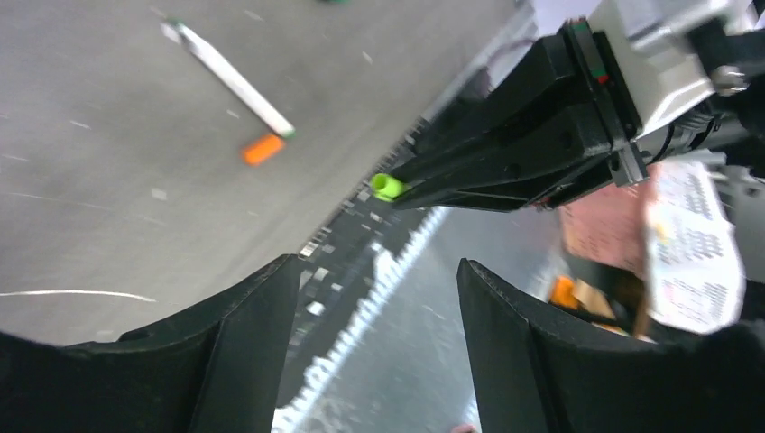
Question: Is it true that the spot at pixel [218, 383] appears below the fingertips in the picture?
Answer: yes

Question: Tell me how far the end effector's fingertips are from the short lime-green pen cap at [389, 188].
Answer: approximately 0.086 meters

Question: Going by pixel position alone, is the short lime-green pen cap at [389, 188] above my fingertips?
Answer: yes

